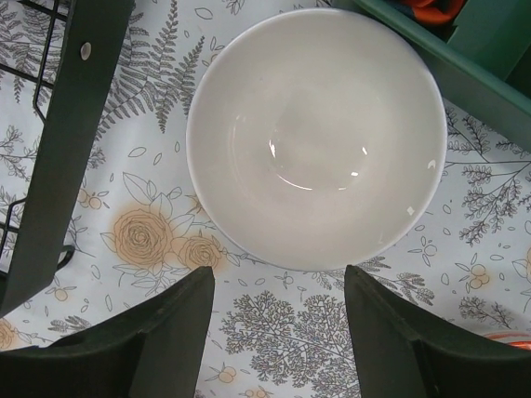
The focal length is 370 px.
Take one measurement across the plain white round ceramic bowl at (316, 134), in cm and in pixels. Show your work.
Actual size ~ 11.6 cm
Edges: (187, 140), (445, 140)
Size in pixels = 445 - 187 = 258 px
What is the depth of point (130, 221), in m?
0.24
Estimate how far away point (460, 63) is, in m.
0.13
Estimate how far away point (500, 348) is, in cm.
6.8
